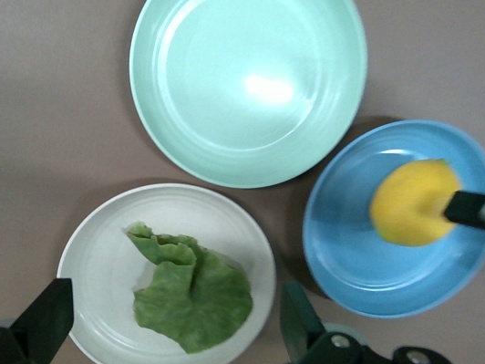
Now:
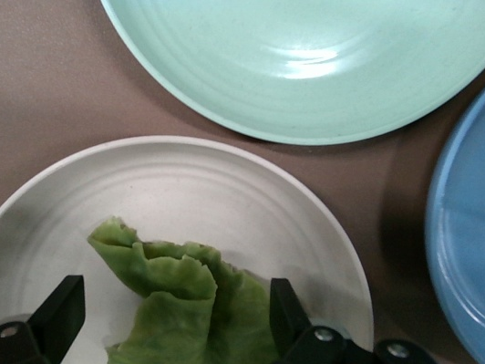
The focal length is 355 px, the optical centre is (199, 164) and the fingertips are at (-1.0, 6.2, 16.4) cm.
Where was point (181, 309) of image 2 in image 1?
[177, 270]
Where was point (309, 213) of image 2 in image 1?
[244, 222]
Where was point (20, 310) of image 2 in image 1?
[86, 271]
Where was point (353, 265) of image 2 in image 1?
[265, 247]
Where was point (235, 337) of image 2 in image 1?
[204, 284]
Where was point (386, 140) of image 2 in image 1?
[286, 184]
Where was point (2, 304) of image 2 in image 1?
[77, 268]
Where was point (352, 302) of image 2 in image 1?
[265, 265]
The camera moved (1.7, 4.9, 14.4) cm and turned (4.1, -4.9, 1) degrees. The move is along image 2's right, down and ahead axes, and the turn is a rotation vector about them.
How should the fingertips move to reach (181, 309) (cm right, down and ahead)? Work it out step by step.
In image 1: (177, 270)
Lens distortion: small
Without the rotation = (177, 270) rotated by (-4.1, 4.9, -1) degrees = (209, 298)
Shift in x = 209 - 181 = 28 px
Pixels from centre = 209 - 199 = 10 px
Depth = (focal length * move right - pixels from centre * move ahead) / shift = (355 * 1.7 - 10 * 14.4) / 28 = (603.5 - 144) / 28 = 459.5 / 28 = 16.4 cm
Right of the camera = (x - centre x) * depth / focal length = (181 - 199) * 16.4 / 355 = -0.8 cm
Down from the camera = (y - centre y) * depth / focal length = (309 - 164) * 16.4 / 355 = 6.7 cm
Offset = (right, down, depth) - fingertips = (-0.8, 6.7, 16.4) - (-1.0, 6.2, 16.4) = (0.2, 0.5, 0.0) cm
Would the fingertips close on that exact spot? yes
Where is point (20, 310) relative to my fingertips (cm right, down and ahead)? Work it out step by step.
In image 1: (86, 271)
Lens distortion: small
Without the rotation = (86, 271) rotated by (-4.1, 4.9, -1) degrees = (118, 298)
Shift in x = 118 - 20 = 98 px
Pixels from centre = 118 - 199 = -81 px
Depth = (focal length * move right - pixels from centre * move ahead) / shift = (355 * 1.7 - (-81) * 14.4) / 98 = (603.5 - (-1166.4)) / 98 = 1769.9 / 98 = 18.1 cm
Right of the camera ~ -9.3 cm
Down from the camera ~ 7.5 cm
Offset = (right, down, depth) - fingertips = (-9.3, 7.5, 18.1) - (-1.0, 6.2, 16.4) = (-8.3, 1.3, 1.7) cm
Would the fingertips close on that exact spot? no
